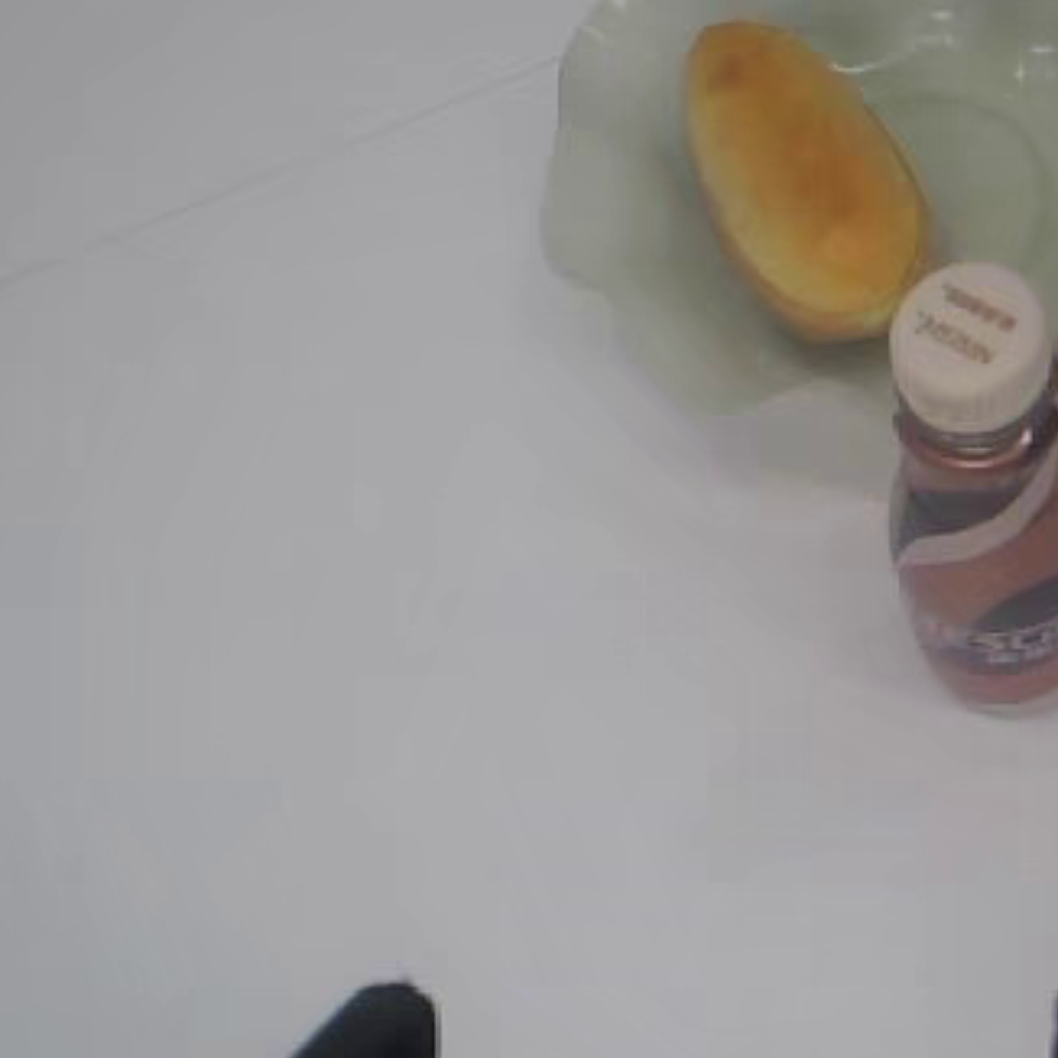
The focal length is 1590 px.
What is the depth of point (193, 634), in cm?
54.3
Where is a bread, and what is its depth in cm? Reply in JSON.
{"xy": [819, 209], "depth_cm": 46.5}
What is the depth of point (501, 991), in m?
0.472
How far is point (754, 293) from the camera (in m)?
0.494
